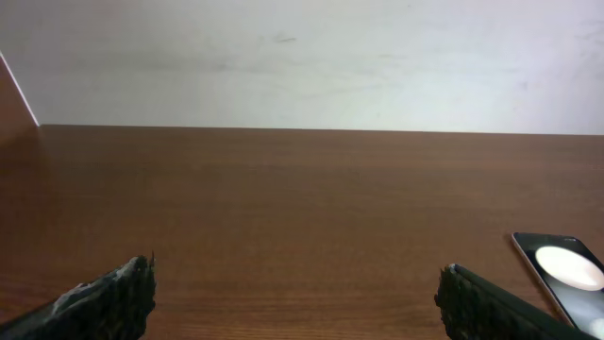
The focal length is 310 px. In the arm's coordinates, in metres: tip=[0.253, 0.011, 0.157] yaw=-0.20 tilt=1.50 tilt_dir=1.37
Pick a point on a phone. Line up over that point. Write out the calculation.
Phone: at (562, 263)
Spot straight below the gripper: below the image
Offset right in the image ≈ 0.270 m
Offset up in the image ≈ 0.158 m
Image right, in the arm's axes = (cos(yaw), sin(yaw)) = (cos(-0.20), sin(-0.20)) = (0.980, -0.199)
Image up, in the arm's axes = (-sin(yaw), cos(yaw)) = (0.199, 0.980)
Move = offset right · image right + offset up · image up = 0.270 · (0.980, -0.199) + 0.158 · (0.199, 0.980) = (0.296, 0.101) m
Goal = tip + move = (0.253, 0.011) + (0.296, 0.101) = (0.549, 0.112) m
Length of the move = √(0.296² + 0.101²) = 0.313 m
Lined up before moving (within 0.02 m)? 0.313 ≥ 0.02, so no
